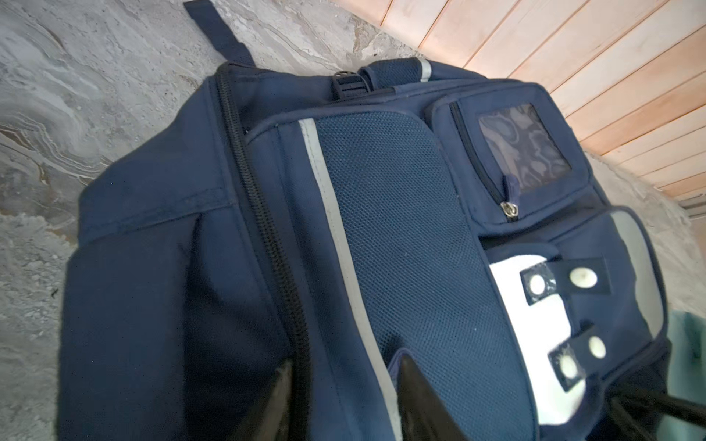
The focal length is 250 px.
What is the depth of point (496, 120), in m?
0.233
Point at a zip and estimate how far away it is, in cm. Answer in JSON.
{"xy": [508, 205], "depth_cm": 20.7}
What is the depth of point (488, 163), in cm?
21.1
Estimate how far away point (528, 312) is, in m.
0.181
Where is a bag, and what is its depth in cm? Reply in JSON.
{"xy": [354, 233], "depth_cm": 13.4}
